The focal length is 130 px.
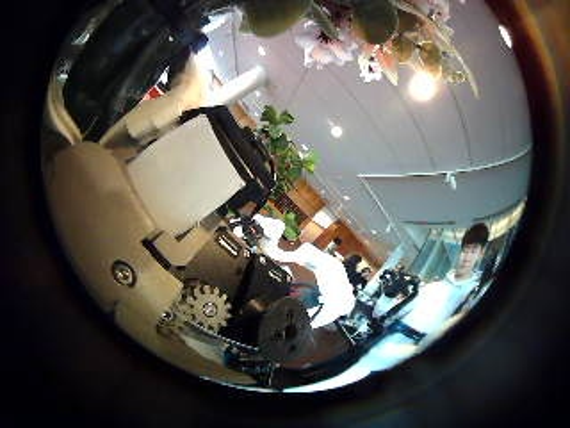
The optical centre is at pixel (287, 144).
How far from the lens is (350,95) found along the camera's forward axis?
181.2 centimetres

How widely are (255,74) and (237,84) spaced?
1.716 ft

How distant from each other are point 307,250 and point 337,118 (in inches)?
89.69

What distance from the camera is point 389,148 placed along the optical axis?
1.799 m

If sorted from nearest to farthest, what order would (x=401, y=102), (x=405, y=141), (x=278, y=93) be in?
(x=401, y=102), (x=405, y=141), (x=278, y=93)

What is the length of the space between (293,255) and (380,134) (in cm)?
205.1

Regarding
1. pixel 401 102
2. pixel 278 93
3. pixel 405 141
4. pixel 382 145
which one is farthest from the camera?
pixel 278 93

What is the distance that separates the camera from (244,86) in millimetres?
2961

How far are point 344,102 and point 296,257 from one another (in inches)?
82.80

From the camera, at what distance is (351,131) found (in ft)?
7.400

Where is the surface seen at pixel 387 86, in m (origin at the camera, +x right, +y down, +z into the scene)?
(1.175, -0.686, 1.269)

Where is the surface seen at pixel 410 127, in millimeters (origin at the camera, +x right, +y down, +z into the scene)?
(1553, -220, 1304)

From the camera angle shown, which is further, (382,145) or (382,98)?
(382,145)

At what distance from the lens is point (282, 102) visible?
11.481ft

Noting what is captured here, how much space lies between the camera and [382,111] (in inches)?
60.62

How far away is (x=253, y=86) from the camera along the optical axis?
122.39 inches

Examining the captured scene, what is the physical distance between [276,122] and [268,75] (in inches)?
79.46

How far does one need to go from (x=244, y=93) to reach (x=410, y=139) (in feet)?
11.075

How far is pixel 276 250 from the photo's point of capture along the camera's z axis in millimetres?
436

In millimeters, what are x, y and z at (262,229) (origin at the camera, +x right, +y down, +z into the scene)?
(-79, 271, 387)

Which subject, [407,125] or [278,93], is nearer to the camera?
[407,125]

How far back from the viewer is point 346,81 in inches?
66.60
